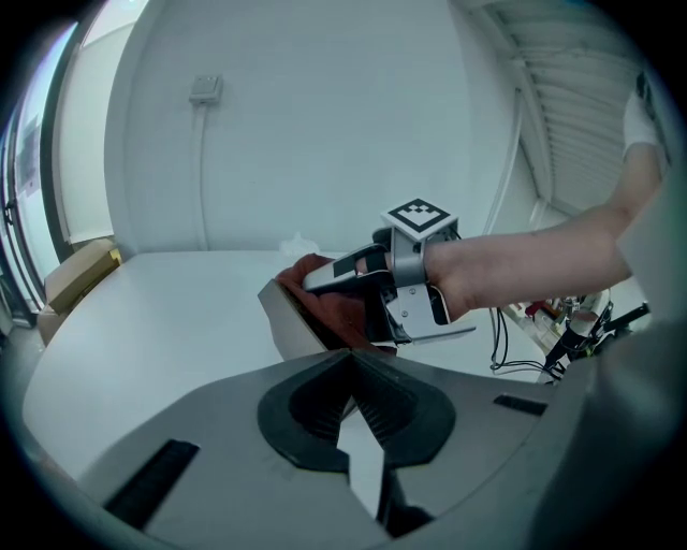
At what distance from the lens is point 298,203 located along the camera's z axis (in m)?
0.51

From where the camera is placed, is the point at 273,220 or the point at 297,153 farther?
the point at 273,220

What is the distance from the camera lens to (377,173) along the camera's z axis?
0.55 m

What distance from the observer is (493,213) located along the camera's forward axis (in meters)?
1.01

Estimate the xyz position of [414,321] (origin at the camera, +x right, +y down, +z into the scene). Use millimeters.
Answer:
(57, 40, 126)

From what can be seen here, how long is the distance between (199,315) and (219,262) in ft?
0.59

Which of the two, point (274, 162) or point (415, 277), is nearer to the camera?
point (415, 277)

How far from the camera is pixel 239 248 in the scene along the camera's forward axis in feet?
1.64

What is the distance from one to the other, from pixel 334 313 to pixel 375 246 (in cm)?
8.3

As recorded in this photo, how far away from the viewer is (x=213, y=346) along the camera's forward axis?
21.5 cm

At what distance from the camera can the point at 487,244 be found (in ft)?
0.39

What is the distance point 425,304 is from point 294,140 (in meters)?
0.56

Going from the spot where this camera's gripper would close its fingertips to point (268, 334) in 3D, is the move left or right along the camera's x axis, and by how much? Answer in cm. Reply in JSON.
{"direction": "left", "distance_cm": 14.5}

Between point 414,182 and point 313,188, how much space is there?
1.455ft

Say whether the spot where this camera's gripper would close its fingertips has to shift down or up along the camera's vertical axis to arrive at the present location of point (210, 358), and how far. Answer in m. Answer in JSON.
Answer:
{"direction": "down", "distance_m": 0.084}

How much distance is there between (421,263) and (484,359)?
1.199 feet

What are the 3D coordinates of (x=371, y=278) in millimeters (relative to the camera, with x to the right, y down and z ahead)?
(26, 5, 165)

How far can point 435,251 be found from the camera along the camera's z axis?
0.13 meters

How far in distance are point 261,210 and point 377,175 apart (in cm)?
43.5

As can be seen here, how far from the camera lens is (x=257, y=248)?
0.53 meters

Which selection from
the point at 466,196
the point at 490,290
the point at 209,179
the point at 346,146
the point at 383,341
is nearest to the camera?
the point at 490,290

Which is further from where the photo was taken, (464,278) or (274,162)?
(274,162)

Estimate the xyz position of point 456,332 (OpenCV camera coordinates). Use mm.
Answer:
(88, 47, 111)

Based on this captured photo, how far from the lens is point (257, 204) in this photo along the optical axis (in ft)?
1.50

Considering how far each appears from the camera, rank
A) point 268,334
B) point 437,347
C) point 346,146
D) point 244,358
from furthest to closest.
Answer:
point 346,146, point 437,347, point 268,334, point 244,358

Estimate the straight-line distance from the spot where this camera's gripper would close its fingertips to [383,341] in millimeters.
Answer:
80

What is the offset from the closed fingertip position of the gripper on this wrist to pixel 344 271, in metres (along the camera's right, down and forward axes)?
(-0.011, -0.056, 0.059)
